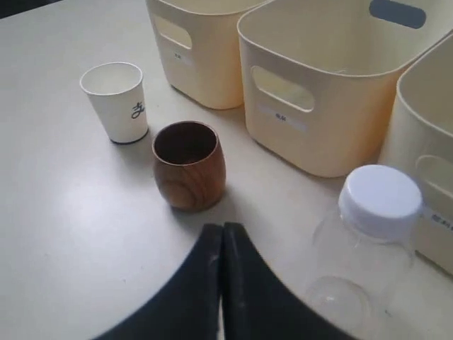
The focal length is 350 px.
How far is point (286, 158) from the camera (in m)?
0.414
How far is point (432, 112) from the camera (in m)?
0.397
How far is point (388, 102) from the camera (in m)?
0.317
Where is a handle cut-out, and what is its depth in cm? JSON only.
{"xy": [395, 12], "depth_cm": 46.9}
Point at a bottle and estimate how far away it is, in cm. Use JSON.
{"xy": [362, 251], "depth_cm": 20.4}
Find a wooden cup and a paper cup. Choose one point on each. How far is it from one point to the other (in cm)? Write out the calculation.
Wooden cup: pixel (189, 166), depth ≈ 31.6 cm
Paper cup: pixel (112, 85), depth ≈ 45.7 cm
Difference in the image plane ≈ 15.3 cm
Depth difference = 45.7 − 31.6 = 14.1 cm
Straight-line distance = √(difference in the image plane² + depth difference²) = √(15.3² + 14.1²) = 20.8 cm
